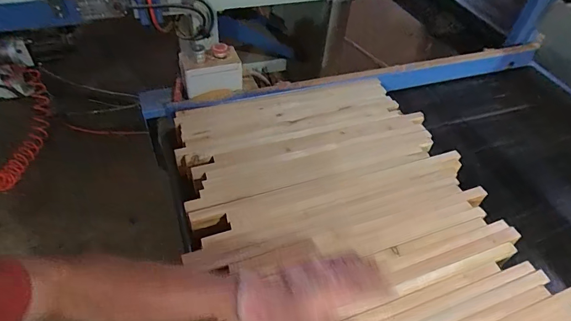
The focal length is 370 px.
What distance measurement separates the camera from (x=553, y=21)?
1.04 meters

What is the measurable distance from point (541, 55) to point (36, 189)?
2.26 meters

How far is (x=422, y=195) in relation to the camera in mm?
696

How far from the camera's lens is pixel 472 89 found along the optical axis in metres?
1.03

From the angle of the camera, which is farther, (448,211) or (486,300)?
(448,211)

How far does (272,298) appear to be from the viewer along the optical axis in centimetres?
43.0

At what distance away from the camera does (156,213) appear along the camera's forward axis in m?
1.89

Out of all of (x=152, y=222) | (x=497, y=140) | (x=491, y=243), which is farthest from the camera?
(x=152, y=222)

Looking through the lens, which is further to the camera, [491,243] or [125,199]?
[125,199]

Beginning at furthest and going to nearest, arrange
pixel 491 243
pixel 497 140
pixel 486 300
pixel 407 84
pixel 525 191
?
1. pixel 407 84
2. pixel 497 140
3. pixel 525 191
4. pixel 491 243
5. pixel 486 300

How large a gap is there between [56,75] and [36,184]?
2.211ft

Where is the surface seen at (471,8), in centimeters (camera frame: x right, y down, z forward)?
(100.6, -82.3, 201.9)

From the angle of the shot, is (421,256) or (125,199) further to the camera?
(125,199)

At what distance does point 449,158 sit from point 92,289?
2.196 feet

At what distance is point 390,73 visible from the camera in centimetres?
95.3

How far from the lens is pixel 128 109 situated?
217.8cm

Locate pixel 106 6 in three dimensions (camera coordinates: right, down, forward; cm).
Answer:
(-64.1, -55.2, 133.5)

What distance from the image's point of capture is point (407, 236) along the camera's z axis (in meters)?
0.63

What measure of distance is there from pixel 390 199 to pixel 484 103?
20.28 inches

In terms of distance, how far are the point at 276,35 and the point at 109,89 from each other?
1060 mm

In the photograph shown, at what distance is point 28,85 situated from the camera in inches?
79.91

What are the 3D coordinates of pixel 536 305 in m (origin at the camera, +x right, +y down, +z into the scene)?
(0.379, 0.219, 0.564)

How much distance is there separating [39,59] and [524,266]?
1.84m
